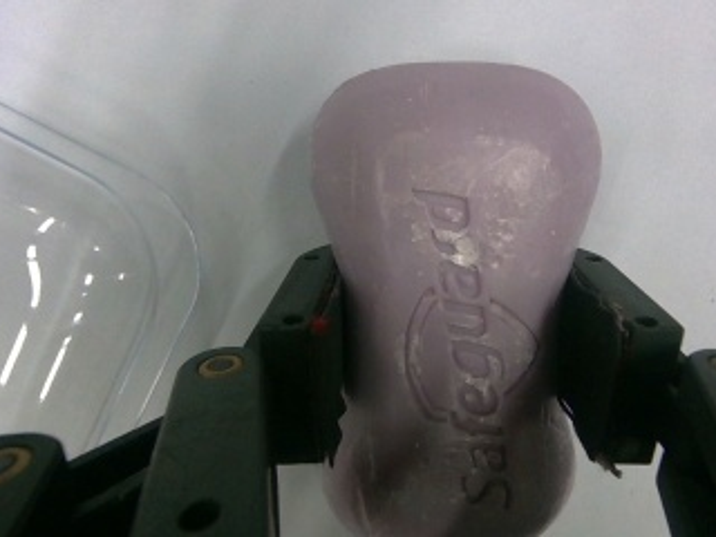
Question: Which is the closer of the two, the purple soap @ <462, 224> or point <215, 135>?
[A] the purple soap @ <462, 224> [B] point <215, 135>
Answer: A

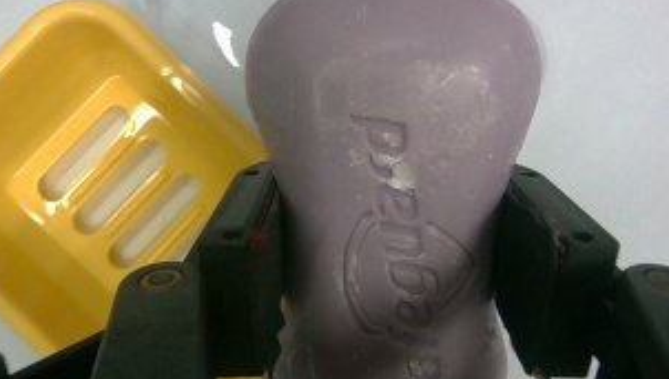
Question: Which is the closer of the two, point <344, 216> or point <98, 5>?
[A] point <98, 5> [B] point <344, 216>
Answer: B

